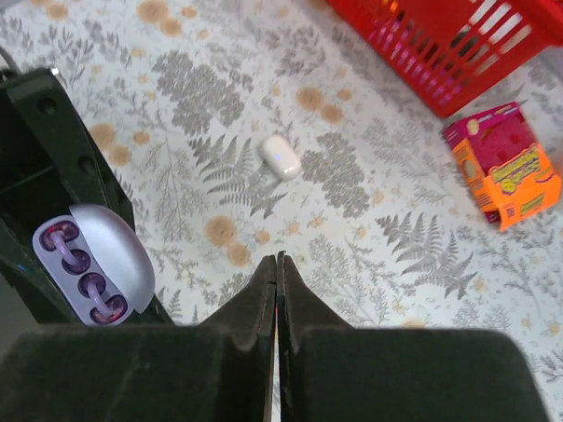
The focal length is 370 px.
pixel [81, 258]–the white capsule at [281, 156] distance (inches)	13.6
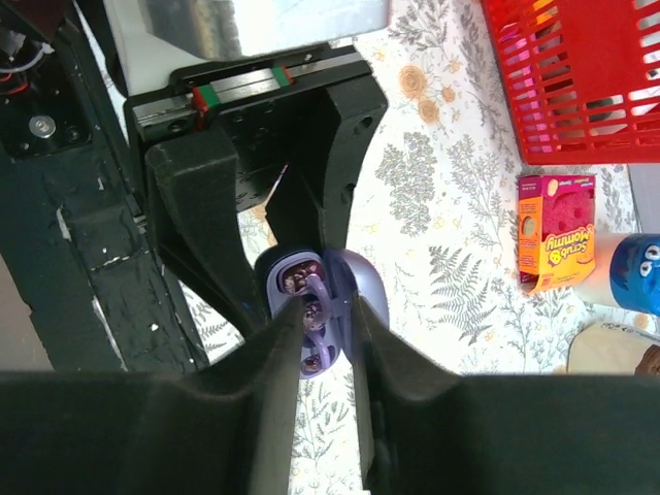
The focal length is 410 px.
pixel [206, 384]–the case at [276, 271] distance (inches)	3.5
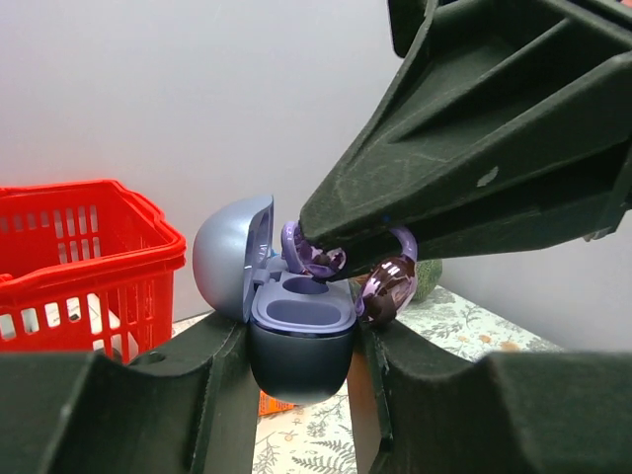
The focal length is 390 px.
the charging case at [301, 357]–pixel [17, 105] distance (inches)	23.1
